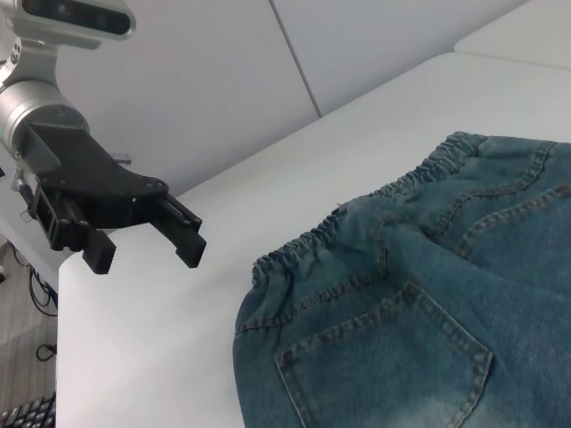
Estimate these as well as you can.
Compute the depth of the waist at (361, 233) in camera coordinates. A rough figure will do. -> 533 mm
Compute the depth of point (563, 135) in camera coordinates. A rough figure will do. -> 569 mm
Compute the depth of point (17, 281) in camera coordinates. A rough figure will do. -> 2768 mm
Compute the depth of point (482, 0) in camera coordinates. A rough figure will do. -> 917 mm
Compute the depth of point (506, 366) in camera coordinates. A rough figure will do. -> 355 mm
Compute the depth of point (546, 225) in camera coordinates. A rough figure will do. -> 457 mm
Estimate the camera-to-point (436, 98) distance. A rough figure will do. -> 775 mm
